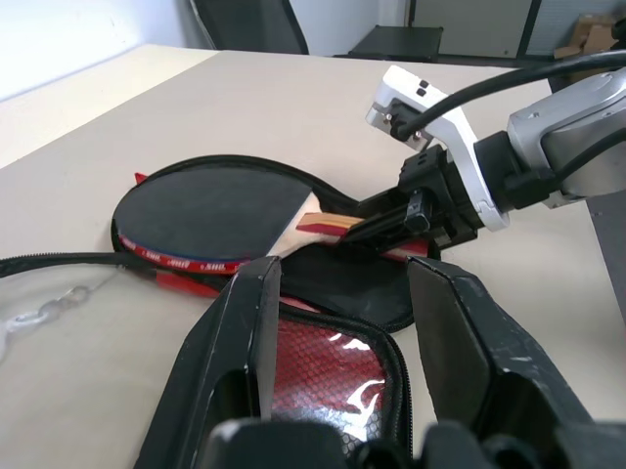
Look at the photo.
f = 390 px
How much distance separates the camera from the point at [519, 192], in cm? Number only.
21.0
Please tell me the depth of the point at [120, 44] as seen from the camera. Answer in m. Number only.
0.797
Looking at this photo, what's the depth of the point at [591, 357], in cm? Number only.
22.4
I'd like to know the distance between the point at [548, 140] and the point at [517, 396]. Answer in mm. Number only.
178
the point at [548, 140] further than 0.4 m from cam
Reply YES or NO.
NO
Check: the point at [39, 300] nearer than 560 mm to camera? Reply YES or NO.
YES
